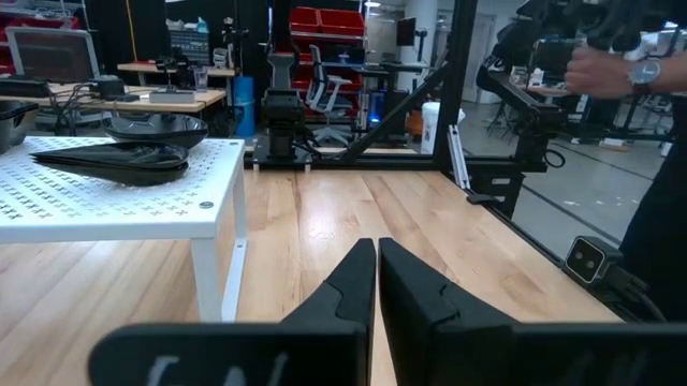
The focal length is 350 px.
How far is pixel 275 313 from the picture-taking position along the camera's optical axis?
34.1cm

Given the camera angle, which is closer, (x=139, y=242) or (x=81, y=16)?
(x=139, y=242)

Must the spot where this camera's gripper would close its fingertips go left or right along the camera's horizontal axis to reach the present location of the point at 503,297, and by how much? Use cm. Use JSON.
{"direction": "right", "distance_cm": 16.6}

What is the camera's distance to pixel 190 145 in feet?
1.10

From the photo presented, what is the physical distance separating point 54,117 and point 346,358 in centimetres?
219.4

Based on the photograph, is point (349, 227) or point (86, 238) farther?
point (349, 227)

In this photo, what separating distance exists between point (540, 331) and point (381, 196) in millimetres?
608

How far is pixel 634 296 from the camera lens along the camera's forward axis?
14.34 inches

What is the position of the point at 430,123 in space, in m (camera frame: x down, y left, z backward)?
(-0.695, -0.803, -3.298)

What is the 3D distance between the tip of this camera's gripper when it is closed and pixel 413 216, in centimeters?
47.1

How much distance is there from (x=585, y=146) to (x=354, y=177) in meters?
4.80

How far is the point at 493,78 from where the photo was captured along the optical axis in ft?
2.88

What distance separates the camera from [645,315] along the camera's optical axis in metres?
0.36

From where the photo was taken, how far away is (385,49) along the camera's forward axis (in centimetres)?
374.2

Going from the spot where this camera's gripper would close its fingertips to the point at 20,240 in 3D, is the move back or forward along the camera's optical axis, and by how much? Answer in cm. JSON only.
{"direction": "forward", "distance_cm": 9.6}

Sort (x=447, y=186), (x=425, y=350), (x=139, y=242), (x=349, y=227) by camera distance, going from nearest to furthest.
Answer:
1. (x=425, y=350)
2. (x=139, y=242)
3. (x=349, y=227)
4. (x=447, y=186)

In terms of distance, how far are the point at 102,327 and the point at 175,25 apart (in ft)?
13.28

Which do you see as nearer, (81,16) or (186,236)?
(186,236)

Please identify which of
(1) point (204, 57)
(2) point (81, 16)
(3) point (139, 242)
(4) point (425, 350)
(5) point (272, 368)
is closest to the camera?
(5) point (272, 368)

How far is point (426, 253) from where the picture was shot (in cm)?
46.3

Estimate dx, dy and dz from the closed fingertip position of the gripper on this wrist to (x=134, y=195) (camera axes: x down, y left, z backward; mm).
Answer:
(-20, 164, -142)

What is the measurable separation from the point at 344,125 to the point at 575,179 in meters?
2.41

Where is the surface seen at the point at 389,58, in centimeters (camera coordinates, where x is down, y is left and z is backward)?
(-151.2, -46.6, -378.0)

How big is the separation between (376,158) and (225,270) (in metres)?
0.49

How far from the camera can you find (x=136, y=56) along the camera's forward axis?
3367mm

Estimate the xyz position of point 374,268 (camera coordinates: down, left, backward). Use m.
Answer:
(0.017, -0.007, -0.083)

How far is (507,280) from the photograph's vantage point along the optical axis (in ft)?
1.37
